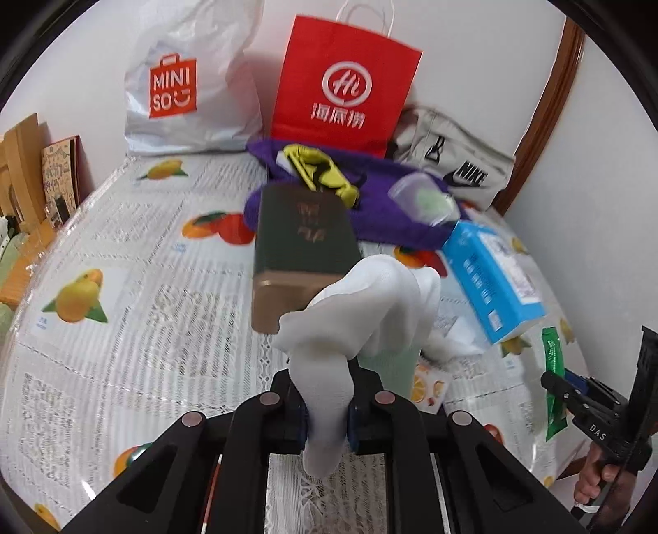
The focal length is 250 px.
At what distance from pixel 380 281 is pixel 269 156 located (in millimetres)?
301

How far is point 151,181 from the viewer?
27.8cm

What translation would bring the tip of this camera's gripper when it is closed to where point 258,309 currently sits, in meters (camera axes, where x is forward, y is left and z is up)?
(0.034, 0.045, 0.019)

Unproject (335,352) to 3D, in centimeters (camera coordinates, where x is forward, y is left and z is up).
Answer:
(8.8, -0.4, -2.4)

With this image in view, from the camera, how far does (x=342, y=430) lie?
0.079 metres

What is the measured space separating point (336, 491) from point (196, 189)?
13.95 inches

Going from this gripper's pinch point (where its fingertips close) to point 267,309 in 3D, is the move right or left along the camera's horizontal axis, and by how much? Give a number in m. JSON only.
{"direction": "left", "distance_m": 0.038}

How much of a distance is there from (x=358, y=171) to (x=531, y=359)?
413 mm

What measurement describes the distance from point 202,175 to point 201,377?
0.287 meters

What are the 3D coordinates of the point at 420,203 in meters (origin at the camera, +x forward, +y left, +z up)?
(0.362, -0.150, 0.129)

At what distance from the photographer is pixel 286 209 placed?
0.197 metres

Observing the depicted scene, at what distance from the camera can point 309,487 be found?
12.6 centimetres

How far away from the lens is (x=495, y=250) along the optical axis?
0.271 meters

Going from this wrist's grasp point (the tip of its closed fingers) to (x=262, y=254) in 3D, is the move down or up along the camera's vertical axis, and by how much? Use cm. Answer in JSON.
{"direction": "up", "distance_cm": 5.5}

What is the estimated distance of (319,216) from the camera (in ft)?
0.657

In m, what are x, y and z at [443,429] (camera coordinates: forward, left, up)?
(0.064, -0.037, -0.046)

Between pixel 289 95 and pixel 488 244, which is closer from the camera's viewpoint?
pixel 488 244

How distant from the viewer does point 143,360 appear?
14.6cm

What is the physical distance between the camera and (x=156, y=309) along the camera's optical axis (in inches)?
6.86

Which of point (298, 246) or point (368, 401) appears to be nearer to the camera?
point (368, 401)

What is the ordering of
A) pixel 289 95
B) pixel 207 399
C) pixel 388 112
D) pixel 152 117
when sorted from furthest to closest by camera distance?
pixel 388 112 → pixel 289 95 → pixel 152 117 → pixel 207 399

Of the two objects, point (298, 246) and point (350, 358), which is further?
point (298, 246)

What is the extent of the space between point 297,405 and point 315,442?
0.062ft

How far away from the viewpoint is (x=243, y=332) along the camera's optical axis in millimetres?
187

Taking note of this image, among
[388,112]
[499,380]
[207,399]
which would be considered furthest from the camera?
[388,112]

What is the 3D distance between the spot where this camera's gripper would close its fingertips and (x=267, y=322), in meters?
0.064

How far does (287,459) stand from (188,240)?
0.218 meters
